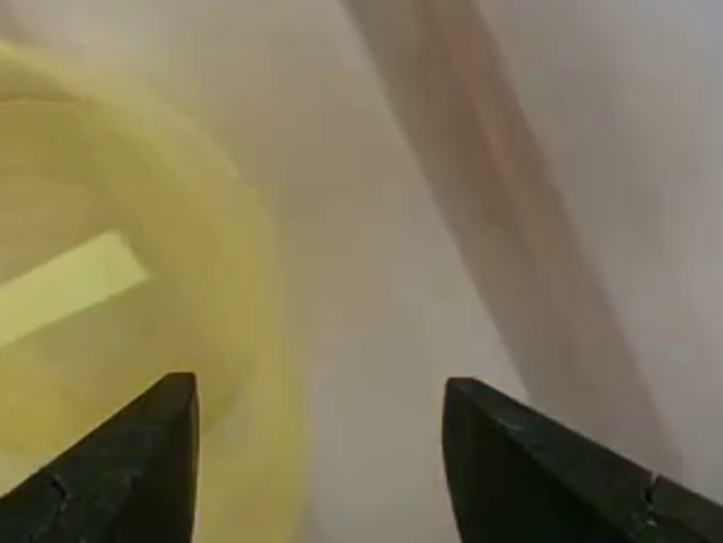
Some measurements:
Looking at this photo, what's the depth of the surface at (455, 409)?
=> The depth of the surface at (455, 409) is 9.8cm.
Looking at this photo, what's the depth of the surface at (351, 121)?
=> The depth of the surface at (351, 121) is 14.3cm.
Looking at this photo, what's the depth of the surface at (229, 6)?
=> The depth of the surface at (229, 6) is 13.7cm.
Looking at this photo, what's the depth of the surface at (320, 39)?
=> The depth of the surface at (320, 39) is 13.8cm.
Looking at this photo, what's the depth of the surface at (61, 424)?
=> The depth of the surface at (61, 424) is 17.5cm.
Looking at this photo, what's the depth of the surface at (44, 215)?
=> The depth of the surface at (44, 215) is 15.5cm.
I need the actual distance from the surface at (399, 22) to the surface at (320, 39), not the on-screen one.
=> A string stretched from the surface at (399, 22) to the surface at (320, 39) would measure 1.4cm.
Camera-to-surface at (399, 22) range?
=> The camera sees the surface at (399, 22) at a depth of 13.6cm.
